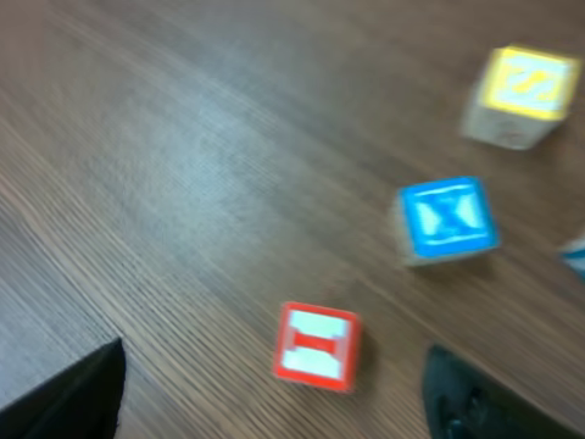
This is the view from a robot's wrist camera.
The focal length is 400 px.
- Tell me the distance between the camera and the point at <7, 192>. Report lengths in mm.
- The distance from the camera to the point at <7, 192> is 219 mm.
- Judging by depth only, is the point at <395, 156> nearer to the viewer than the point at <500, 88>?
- No
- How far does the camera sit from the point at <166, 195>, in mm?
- Measured from the camera, the point at <166, 195> is 208 mm away.
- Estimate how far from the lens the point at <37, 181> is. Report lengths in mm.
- Measured from the camera, the point at <37, 181> is 219 mm away.
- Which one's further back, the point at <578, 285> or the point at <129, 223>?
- Between the point at <578, 285> and the point at <129, 223>, the one lying at greater depth is the point at <129, 223>.
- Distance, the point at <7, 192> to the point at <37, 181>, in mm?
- The distance of the point at <7, 192> from the point at <37, 181> is about 19 mm.
